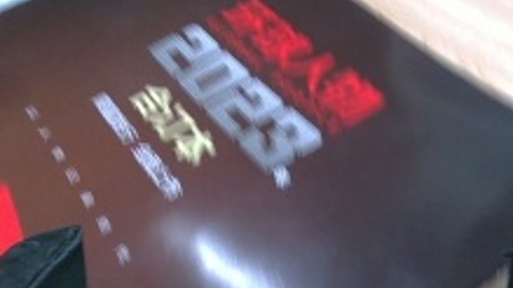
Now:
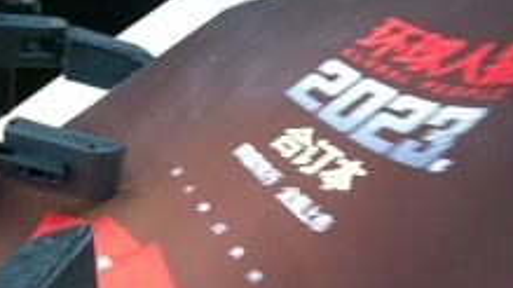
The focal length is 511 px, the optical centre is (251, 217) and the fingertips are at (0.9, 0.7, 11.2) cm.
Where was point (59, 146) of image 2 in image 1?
out of view
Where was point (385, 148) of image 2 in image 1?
[235, 129]
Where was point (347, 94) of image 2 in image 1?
[205, 63]
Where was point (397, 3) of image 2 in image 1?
out of view
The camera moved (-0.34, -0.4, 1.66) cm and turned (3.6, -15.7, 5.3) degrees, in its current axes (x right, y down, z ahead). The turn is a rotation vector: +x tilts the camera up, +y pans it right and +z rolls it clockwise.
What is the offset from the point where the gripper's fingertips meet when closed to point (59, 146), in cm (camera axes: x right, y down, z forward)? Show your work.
In image 1: out of view, so can't triangulate
Depth by eye ≈ 17.2 cm
Right of the camera = (x - centre x) · depth / focal length = (59 - 251) · 17.2 / 511 = -6.5 cm
Down from the camera = (y - centre y) · depth / focal length = (146 - 217) · 17.2 / 511 = -2.4 cm
From the fingertips = (right, down, depth) - fingertips = (-6.5, -2.4, 17.2) - (0.9, 0.7, 11.2) = (-7.4, -3.1, 6.0) cm
Would closing now pinch that exact spot? no
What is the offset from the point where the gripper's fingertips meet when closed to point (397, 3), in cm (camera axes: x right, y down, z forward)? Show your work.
In image 1: out of view, so can't triangulate
Depth by eye ≈ 18.8 cm
Right of the camera = (x - centre x) · depth / focal length = (397 - 251) · 18.8 / 511 = 5.4 cm
Down from the camera = (y - centre y) · depth / focal length = (3 - 217) · 18.8 / 511 = -7.9 cm
From the fingertips = (right, down, depth) - fingertips = (5.4, -7.9, 18.8) - (0.9, 0.7, 11.2) = (4.5, -8.6, 7.6) cm
Would closing now pinch that exact spot? no
